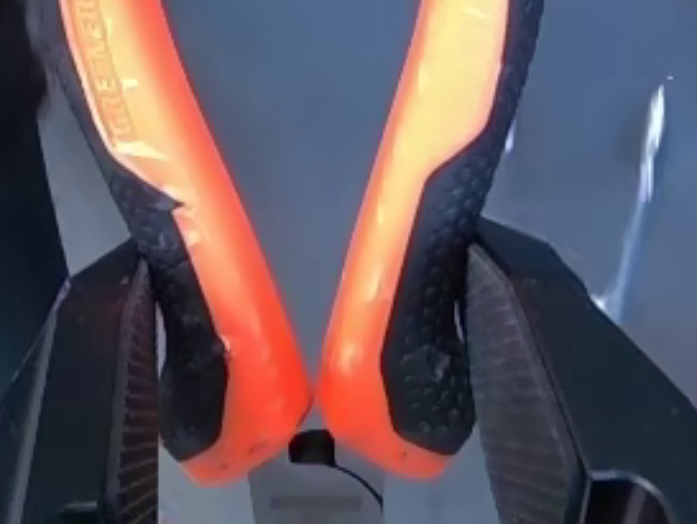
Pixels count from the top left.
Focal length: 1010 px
Looking at this photo, would you say point (575, 144) is nearer to the camera than point (340, 205)? Write 1 for yes and 0 for no.
1
In three-dimensional space, how far apart are the pliers at (437, 75) and point (340, 205)? Tell me briefly.
Looks like 15.0 centimeters.
Distance of point (136, 113) relative to point (614, 152)? Tell me briefly.
Straight line: 11.9 centimeters.
Work out which of point (637, 141) and the pliers at (437, 75) is closer to the camera. Tell me briefly.
That would be the pliers at (437, 75).
farther from camera: point (136, 113) than point (340, 100)? Write 1 for yes and 0 for no.
0
